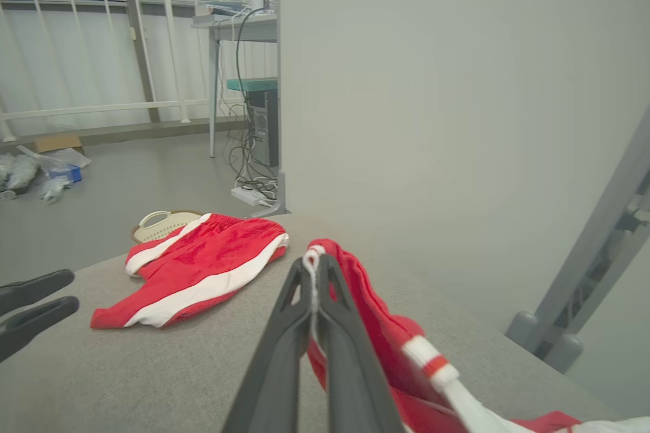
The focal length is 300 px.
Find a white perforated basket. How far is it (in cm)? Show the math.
Pixel: (160, 224)
Endpoints: (132, 237), (186, 210)
Size in pixels = √((186 − 132)² + (237 − 210)²) = 60 px
True size ≈ 20.1 cm
Depth = focal length × true size ÷ size in pixels = 300 × 20.1 ÷ 60 = 100.5 cm
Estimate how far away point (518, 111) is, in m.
0.492
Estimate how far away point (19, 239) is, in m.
1.101
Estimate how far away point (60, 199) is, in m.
1.408
